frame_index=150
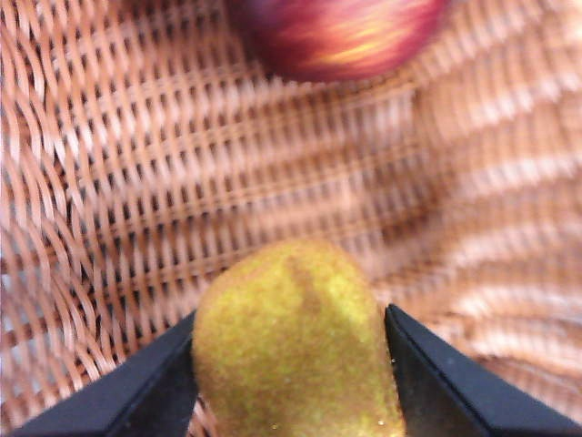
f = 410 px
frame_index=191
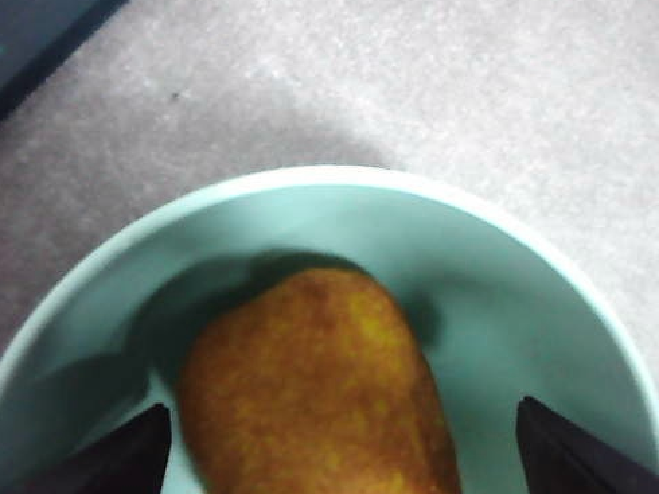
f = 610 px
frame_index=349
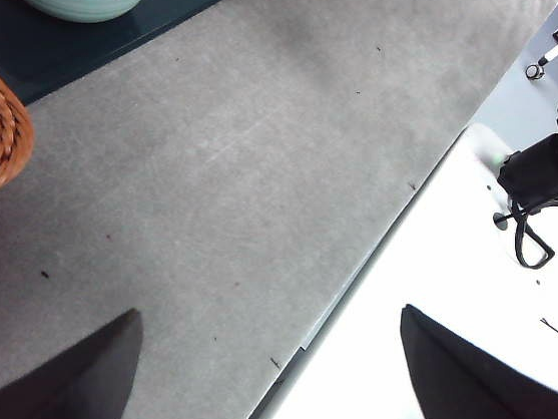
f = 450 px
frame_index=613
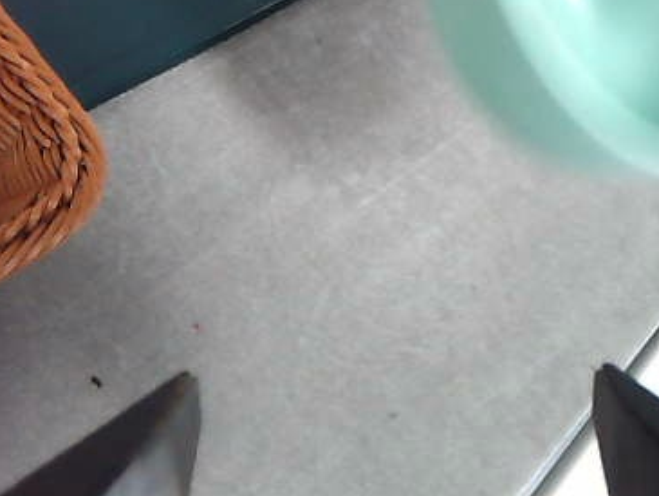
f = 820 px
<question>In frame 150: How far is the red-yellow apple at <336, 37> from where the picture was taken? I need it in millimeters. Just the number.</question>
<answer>112</answer>
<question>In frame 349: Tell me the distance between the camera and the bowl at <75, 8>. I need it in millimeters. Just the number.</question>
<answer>303</answer>
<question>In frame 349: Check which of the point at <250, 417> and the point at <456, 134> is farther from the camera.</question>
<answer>point at <456, 134></answer>
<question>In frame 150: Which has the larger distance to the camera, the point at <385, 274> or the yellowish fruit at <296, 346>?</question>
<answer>point at <385, 274></answer>
